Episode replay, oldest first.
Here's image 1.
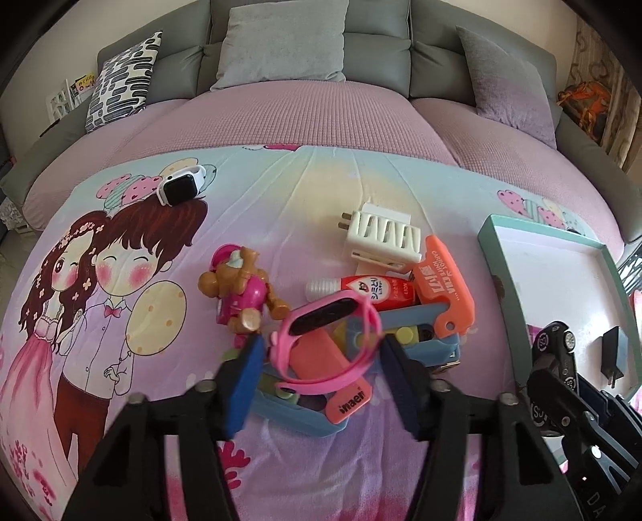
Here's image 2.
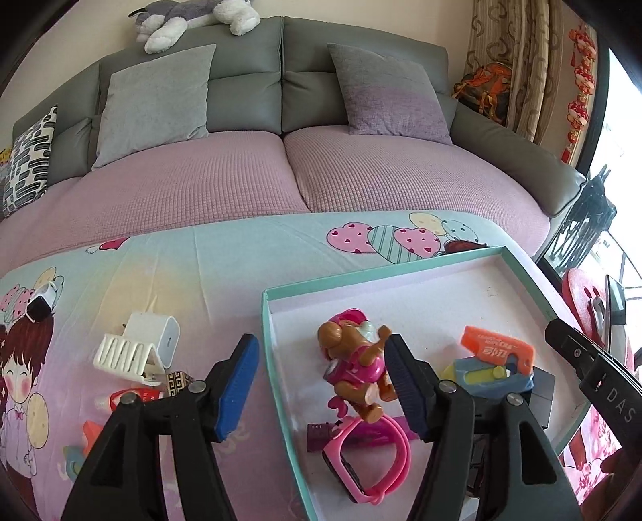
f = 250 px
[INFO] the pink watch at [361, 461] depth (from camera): 12.7 cm.
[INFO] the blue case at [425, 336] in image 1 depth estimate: 13.4 cm.
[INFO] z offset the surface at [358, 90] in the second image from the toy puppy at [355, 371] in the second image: 45.0 cm.
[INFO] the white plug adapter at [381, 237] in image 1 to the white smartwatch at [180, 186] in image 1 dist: 21.1 cm.
